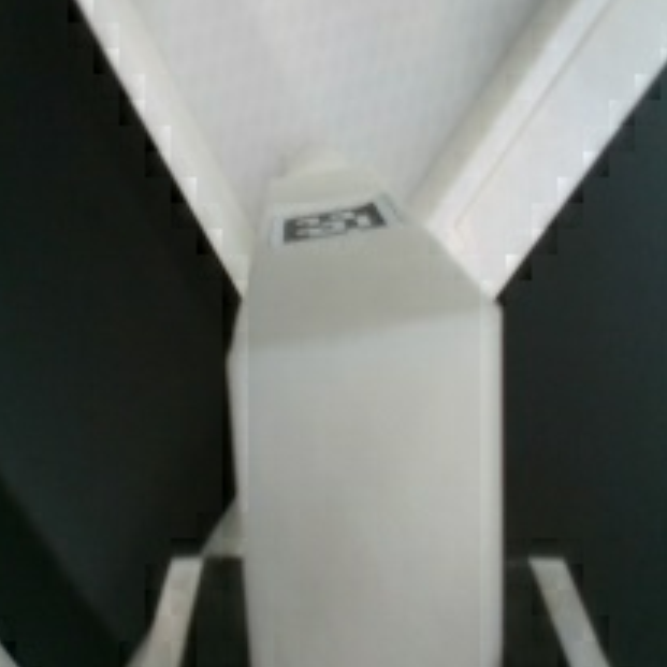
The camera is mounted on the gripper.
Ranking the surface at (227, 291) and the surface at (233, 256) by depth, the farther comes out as the surface at (227, 291).
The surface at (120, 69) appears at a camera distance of 5.9 in.
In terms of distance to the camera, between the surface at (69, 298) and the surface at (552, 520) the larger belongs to the surface at (552, 520).
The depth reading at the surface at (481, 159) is 6.4 in.
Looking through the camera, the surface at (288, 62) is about 7.0 in away.
